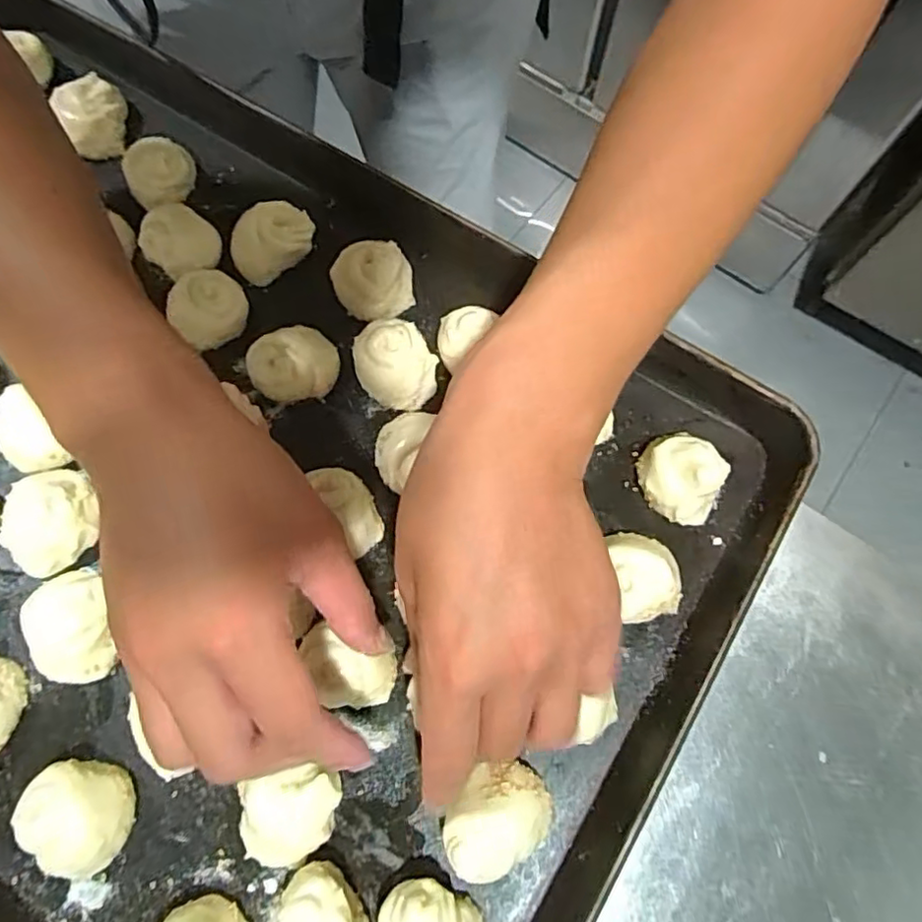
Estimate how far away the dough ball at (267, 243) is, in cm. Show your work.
Edges: (234, 266), (307, 214)
Real size: about 5.3 cm
Size in pixels = sqrt((307 - 234)^2 + (266 - 214)^2) = 90 px
Focal length: about 630 px
Depth = focal length * real size / size in pixels = 630 * 5.3 / 90 = 37.1 cm
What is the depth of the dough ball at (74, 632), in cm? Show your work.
Edges: (58, 575), (81, 684)
Real size: about 5.3 cm
Size in pixels = sqrt((81 - 58)^2 + (684 - 575)^2) = 111 px
Depth = focal length * real size / size in pixels = 630 * 5.3 / 111 = 30.1 cm
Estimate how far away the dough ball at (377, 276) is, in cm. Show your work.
Edges: (330, 279), (412, 279)
Real size: about 4.8 cm
Size in pixels = 412 - 330 = 82 px
Depth = focal length * real size / size in pixels = 630 * 4.8 / 82 = 36.9 cm
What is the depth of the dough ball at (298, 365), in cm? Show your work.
Edges: (244, 365), (340, 365)
Real size: about 5.3 cm
Size in pixels = 340 - 244 = 96 px
Depth = focal length * real size / size in pixels = 630 * 5.3 / 96 = 34.8 cm
